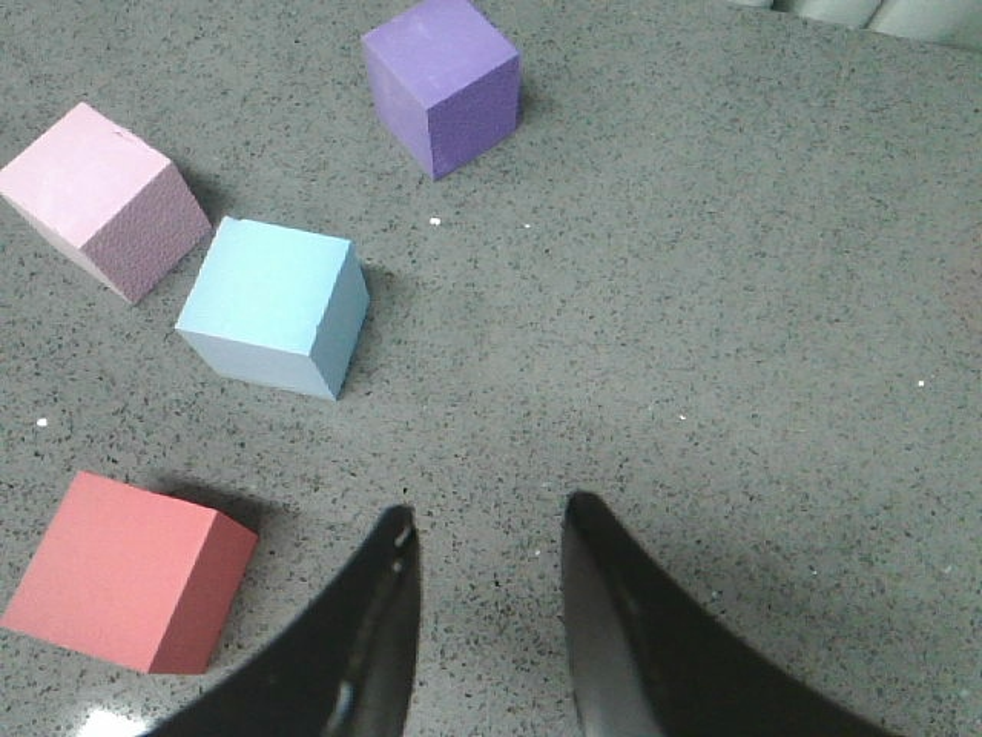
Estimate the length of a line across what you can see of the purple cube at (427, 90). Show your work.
Actual span ~ 8.7 cm
Opposite edges: (381, 119), (510, 41)
Span in the image = sqrt((510 - 381)**2 + (119 - 41)**2) = 151 px
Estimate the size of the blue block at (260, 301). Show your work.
Actual span ~ 8.1 cm
Opposite edges: (194, 287), (360, 324)
Span in the image = sqrt((360 - 194)**2 + (324 - 287)**2) = 170 px
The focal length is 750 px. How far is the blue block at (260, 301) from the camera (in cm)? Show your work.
Depth = focal length * actual span / span in the image = 750 * 8.1 / 170 = 35.7 cm
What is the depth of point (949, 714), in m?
0.33
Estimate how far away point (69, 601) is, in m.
0.28
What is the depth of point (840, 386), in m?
0.39
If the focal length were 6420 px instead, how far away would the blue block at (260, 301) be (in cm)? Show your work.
Depth = focal length * actual span / span in the image = 6420 * 8.1 / 170 = 305.9 cm
